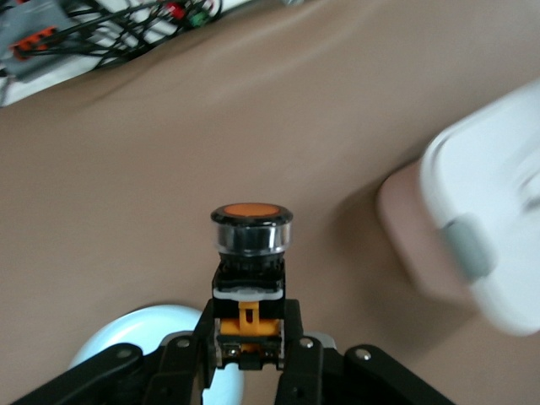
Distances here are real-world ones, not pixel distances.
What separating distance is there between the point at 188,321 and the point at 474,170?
371 mm

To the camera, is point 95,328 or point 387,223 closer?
point 95,328

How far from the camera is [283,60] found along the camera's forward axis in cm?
49.5

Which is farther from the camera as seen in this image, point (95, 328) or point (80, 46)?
point (80, 46)

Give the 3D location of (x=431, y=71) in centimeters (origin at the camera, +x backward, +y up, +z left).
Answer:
(-56.3, 23.4, -27.6)

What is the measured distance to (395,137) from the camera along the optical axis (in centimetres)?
52.2

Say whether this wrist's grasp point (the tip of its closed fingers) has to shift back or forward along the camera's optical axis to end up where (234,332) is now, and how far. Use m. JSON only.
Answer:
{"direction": "back", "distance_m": 0.033}

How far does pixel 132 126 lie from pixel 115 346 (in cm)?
37.1

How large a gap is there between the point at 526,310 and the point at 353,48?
0.434m

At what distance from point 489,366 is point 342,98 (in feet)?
1.554

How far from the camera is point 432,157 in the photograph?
1.138 ft

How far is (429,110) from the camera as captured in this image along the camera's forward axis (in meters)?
0.547

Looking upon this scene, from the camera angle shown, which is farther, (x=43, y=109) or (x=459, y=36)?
(x=459, y=36)

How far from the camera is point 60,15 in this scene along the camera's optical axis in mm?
406

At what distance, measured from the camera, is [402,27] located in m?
0.562

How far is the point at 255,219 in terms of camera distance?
126mm

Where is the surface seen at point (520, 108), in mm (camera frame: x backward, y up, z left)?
(-393, 119, -300)

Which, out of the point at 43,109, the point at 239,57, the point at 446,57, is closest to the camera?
the point at 43,109

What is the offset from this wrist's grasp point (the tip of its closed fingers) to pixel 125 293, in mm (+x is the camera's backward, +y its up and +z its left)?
(-228, -43, 167)

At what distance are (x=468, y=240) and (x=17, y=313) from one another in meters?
0.496

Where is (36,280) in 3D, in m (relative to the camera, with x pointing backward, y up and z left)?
(-0.372, -0.085, 0.271)

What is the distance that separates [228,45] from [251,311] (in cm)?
44.7

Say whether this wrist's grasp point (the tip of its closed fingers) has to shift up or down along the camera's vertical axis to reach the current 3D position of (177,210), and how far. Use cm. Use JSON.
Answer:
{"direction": "up", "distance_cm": 5.7}

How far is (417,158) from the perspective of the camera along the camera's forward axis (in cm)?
52.7

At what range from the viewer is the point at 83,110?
1.354 feet

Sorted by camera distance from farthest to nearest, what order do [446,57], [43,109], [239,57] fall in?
1. [446,57]
2. [239,57]
3. [43,109]

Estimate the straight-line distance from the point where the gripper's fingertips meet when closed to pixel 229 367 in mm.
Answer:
265
